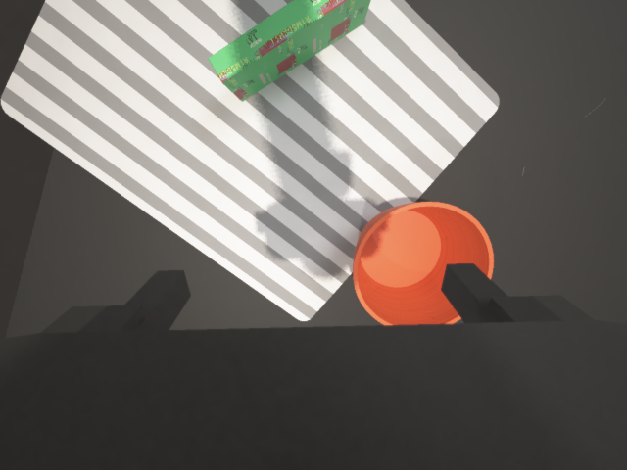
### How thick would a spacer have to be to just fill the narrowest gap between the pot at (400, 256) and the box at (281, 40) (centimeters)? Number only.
16.6

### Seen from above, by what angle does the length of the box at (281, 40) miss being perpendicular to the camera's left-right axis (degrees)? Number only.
59

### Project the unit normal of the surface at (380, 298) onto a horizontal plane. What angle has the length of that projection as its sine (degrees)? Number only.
77

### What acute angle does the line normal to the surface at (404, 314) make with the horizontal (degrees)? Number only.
10

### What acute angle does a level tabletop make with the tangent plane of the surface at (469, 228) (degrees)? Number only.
82

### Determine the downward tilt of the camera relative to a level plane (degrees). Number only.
76

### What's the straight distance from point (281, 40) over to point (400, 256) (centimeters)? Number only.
24.9

